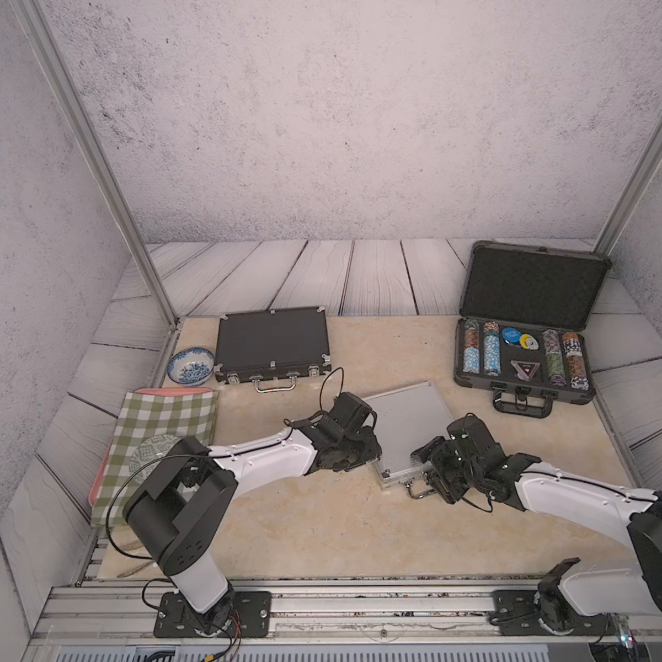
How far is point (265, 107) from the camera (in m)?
0.844
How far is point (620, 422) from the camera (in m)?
1.041
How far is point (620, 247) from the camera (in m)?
1.027
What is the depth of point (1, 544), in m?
0.659
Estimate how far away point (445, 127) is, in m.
0.876
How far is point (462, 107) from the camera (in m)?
0.844
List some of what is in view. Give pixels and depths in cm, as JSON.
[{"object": "black carbon poker case", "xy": [275, 347], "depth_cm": 108.7}, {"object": "large black poker case", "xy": [521, 338], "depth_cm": 110.0}, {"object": "pink cutting board", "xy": [160, 389], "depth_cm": 107.4}, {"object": "triangular all-in button", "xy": [526, 370], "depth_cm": 104.6}, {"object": "blue small blind button", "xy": [511, 335], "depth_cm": 111.4}, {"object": "yellow blind button", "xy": [526, 341], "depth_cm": 109.9}]
